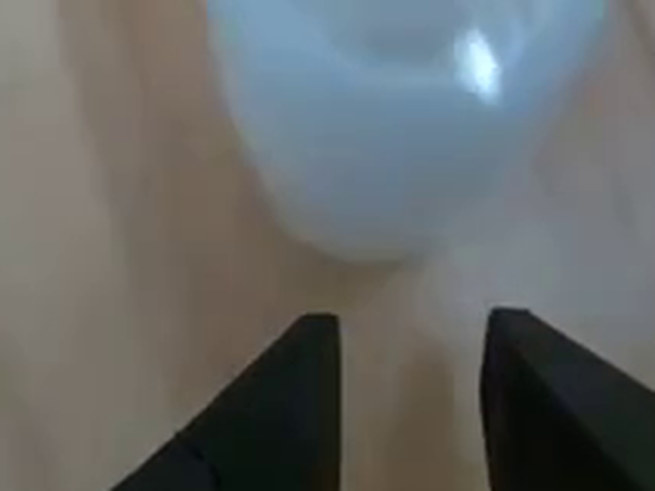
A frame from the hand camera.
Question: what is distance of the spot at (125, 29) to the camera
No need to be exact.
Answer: Estimated at 5 inches.

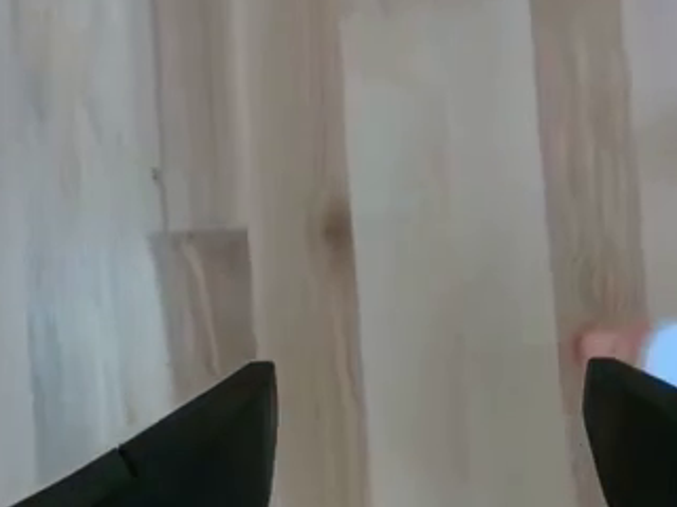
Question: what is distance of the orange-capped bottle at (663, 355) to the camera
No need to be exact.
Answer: Estimated at 10 inches.

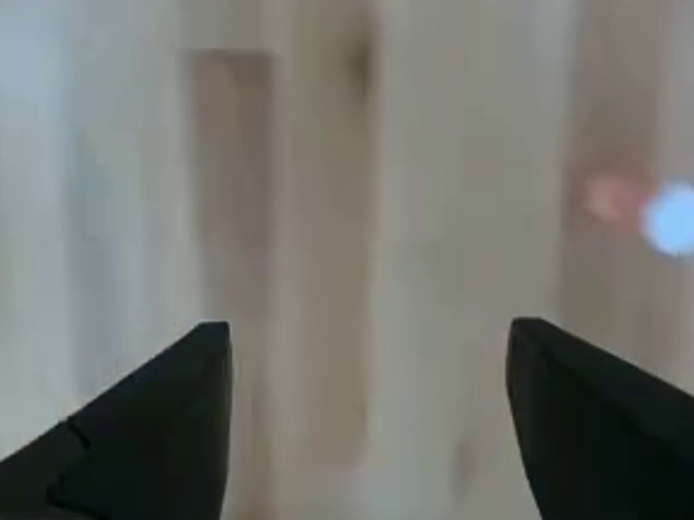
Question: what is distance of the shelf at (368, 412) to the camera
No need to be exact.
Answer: Estimated at 15 inches.

